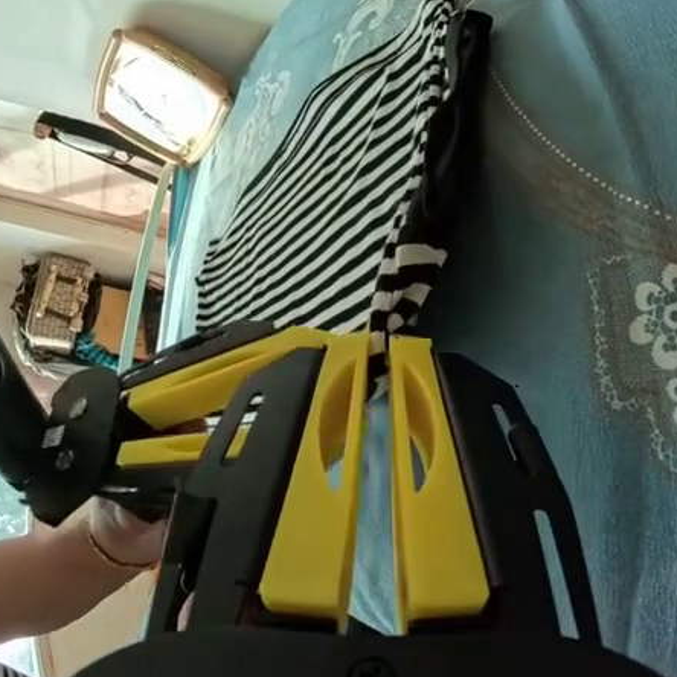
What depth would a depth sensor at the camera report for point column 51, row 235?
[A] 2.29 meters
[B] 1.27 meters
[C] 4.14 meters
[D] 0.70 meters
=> A
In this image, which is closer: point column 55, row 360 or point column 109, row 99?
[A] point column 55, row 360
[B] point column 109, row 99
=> B
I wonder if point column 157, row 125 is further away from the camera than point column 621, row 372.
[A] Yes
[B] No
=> A
